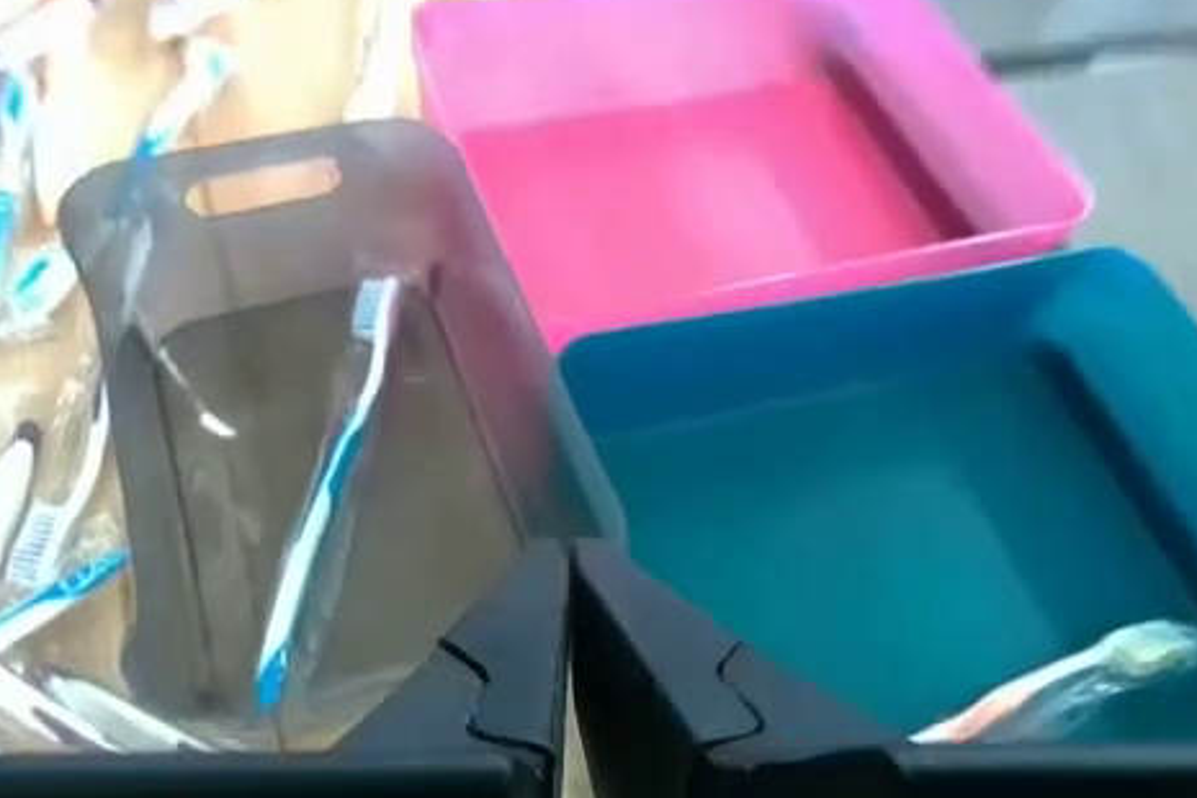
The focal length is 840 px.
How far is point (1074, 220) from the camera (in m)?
0.339
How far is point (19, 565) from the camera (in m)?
0.287
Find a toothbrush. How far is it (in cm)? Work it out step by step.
Location: (384, 289)
Edge pixels: (263, 712), (388, 279)
Span in the image = √((388 − 263)² + (712 − 279)²) = 451 px
Physical span ≈ 17.5 cm
Depth = focal length × physical span / span in the image = 840 × 17.5 / 451 = 32.6 cm
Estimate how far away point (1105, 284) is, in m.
0.338
